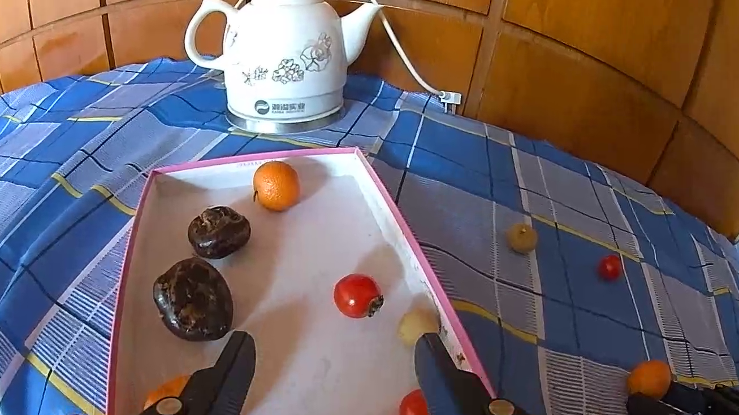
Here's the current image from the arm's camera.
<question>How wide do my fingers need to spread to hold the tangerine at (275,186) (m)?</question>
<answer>0.037</answer>
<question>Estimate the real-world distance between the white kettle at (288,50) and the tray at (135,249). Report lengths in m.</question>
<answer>0.246</answer>
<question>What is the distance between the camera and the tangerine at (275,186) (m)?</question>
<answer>0.257</answer>
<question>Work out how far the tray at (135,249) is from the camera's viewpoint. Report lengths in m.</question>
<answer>0.212</answer>
